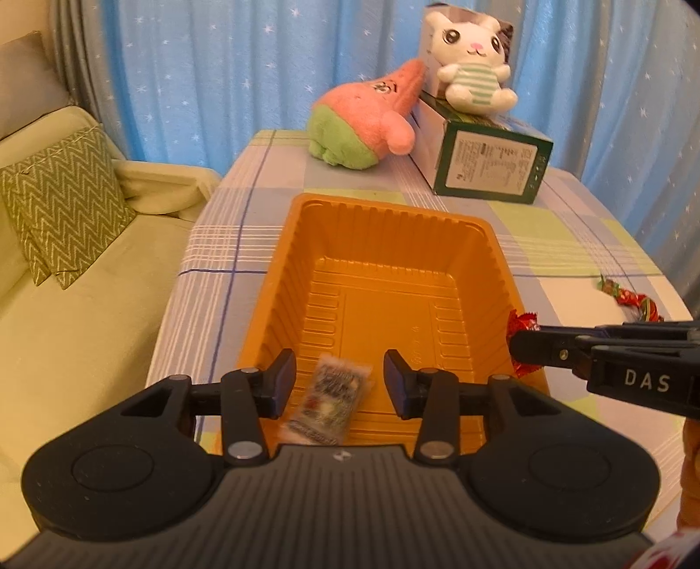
Point column 177, row 211 and point column 392, row 93: which is further from the camera? Use a full sentence.
Given point column 177, row 211 and point column 392, row 93, the farther one from the lens is point column 177, row 211.
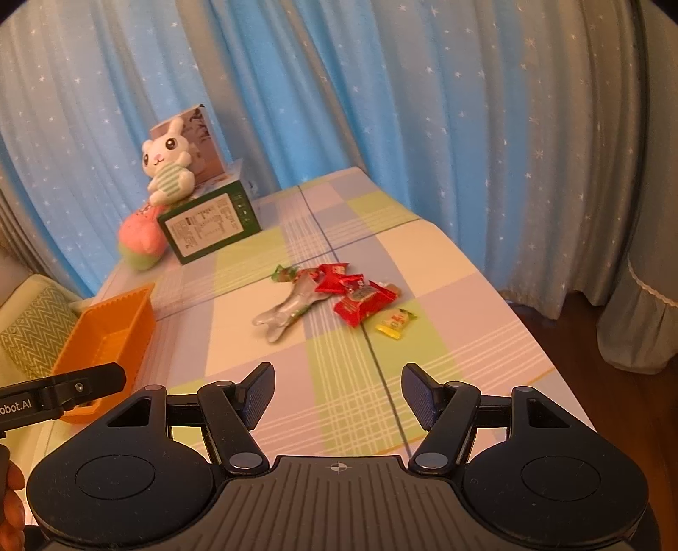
Point column 379, row 43 and point column 536, row 143: which is further from the camera? Use a full sentence.
Given point column 379, row 43 and point column 536, row 143, the farther one from the lens is point column 536, row 143.
